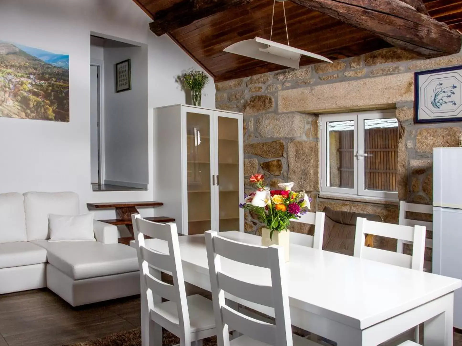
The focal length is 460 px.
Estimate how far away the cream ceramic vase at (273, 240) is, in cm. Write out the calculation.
Endpoints: (286, 229), (286, 262)
Real span ≈ 15.7 cm
Span in the image = 262 - 229 = 33 px
Distance from the camera = focal length * real span / span in the image = 460 * 15.7 / 33 = 218.8 cm
